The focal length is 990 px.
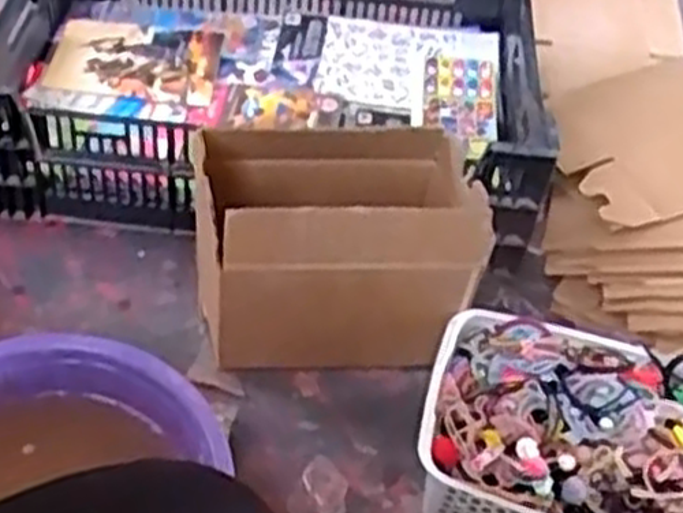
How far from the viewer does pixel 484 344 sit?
3.021 ft

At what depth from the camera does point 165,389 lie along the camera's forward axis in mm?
841

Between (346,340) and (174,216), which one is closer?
(346,340)

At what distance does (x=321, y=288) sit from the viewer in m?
0.864

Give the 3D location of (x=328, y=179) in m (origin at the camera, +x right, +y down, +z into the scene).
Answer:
(-0.012, -0.072, 0.913)

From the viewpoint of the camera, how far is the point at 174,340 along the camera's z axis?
0.997m

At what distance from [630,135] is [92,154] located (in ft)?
2.008

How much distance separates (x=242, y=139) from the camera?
0.872m

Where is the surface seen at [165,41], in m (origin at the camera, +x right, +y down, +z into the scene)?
(-0.214, -0.262, 1.185)

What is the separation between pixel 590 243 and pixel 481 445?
0.308 meters

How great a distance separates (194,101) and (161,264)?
204 millimetres

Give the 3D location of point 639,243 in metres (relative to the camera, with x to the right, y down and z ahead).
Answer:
(0.299, -0.014, 1.014)

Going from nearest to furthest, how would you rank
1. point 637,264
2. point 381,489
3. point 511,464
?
point 511,464, point 381,489, point 637,264

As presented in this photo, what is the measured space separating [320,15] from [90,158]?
40.2cm

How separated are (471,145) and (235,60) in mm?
306

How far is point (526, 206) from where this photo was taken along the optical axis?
3.253 ft

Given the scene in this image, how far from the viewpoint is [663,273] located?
0.999m

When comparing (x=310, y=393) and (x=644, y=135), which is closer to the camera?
(x=310, y=393)

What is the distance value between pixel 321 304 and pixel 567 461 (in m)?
0.244

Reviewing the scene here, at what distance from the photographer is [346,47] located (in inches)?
48.41

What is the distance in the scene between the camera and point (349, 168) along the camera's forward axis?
914 mm

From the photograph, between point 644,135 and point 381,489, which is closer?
point 381,489

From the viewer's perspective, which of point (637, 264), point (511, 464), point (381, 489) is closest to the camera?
point (511, 464)
